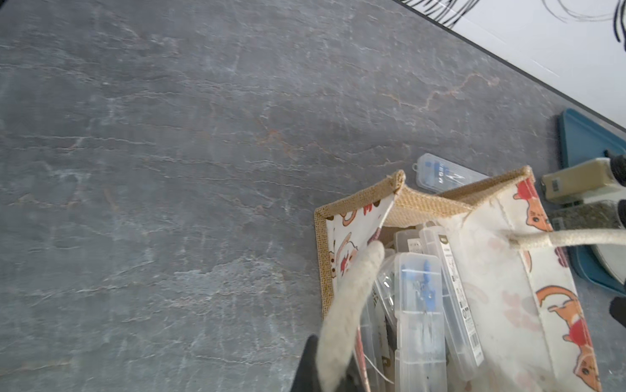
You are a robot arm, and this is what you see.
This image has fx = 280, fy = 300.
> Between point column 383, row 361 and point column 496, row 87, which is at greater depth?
point column 496, row 87
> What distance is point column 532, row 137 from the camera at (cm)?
46.9 cm
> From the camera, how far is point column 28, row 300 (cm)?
22.7 cm
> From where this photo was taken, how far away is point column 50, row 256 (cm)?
23.7 cm
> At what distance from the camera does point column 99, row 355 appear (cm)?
23.3 cm
